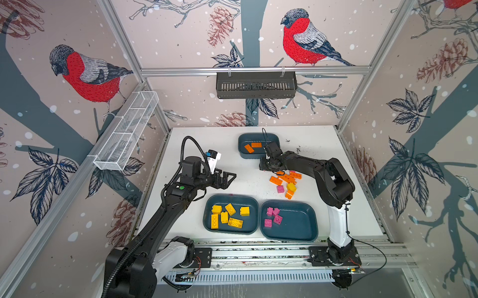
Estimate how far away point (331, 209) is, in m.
0.591
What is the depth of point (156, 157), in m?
1.160
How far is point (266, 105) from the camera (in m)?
1.173
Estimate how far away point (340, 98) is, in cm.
111.4
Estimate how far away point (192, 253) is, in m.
0.686
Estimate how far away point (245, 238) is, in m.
0.808
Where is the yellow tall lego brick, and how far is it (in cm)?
(224, 215), 83.9 cm
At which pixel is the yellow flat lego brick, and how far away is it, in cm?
(229, 207), 87.7 cm
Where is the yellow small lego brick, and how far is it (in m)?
(291, 187), 0.938 m
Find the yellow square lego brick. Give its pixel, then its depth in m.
(244, 211), 0.853 m
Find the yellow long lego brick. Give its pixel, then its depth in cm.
(214, 217), 85.2 cm
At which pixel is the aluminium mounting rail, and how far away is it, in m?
(250, 258), 0.753 m
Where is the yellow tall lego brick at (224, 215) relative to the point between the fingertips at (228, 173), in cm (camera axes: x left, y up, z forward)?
2.0, -20.3, 3.9
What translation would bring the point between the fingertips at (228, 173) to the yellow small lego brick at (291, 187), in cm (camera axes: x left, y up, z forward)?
-31.8, -9.5, 13.8
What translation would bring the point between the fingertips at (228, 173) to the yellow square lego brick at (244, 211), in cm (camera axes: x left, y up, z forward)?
-7.4, -18.8, 5.3
